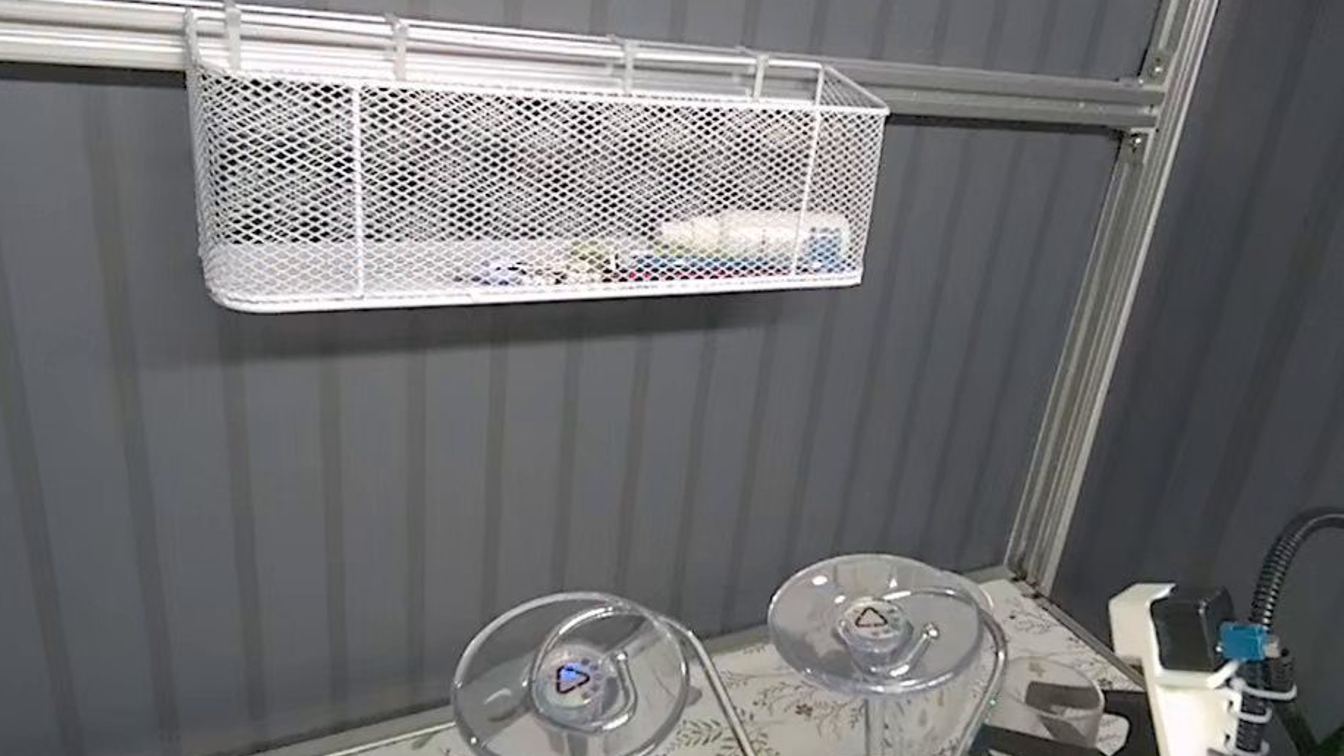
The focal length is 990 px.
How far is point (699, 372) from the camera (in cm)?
78.1
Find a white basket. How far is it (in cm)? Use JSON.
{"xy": [420, 162], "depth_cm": 48.6}
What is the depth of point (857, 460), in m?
0.907
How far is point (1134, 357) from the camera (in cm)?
94.9
